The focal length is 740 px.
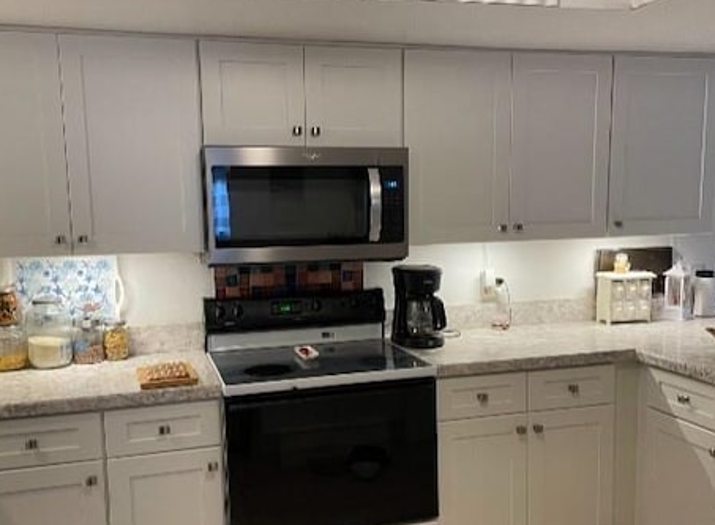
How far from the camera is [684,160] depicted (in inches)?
131

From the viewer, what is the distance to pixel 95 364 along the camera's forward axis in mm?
2726

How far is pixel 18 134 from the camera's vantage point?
251cm

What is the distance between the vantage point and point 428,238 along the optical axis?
2977 mm

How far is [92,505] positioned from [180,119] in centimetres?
136

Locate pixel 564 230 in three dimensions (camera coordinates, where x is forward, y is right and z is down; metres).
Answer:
(3.17, 0.88, -0.13)

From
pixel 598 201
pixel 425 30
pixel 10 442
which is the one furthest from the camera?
pixel 598 201

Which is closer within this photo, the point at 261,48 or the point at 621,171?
the point at 261,48

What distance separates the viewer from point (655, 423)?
2.81 metres

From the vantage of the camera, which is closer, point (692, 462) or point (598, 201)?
point (692, 462)

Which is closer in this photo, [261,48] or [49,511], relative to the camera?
[49,511]

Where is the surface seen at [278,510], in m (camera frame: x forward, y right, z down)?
(2.46, -0.27, 0.84)

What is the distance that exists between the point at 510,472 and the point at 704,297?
1.44 metres

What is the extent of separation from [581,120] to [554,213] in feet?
1.32

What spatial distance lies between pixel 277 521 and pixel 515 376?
1.02 meters

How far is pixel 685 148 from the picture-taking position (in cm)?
332

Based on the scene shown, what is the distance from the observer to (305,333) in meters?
2.99

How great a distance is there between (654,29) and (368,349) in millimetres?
1613

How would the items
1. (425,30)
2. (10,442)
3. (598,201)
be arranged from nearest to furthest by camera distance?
(10,442) → (425,30) → (598,201)

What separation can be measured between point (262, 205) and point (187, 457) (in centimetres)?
92

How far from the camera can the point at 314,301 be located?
3010 millimetres

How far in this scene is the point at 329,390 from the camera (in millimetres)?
2495

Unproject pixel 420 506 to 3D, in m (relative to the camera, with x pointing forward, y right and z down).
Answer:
(2.63, 0.23, 0.89)
